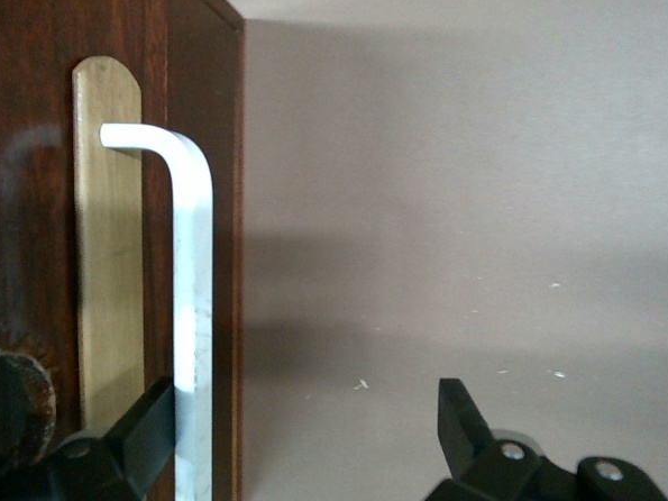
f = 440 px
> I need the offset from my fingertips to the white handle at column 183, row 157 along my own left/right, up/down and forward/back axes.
Move 36 millimeters to the left, 88 millimeters up and 27 millimeters back.
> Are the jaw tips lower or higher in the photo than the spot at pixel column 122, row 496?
In the photo, the jaw tips appear higher than the spot at pixel column 122, row 496.
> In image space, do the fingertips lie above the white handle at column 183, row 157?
No.
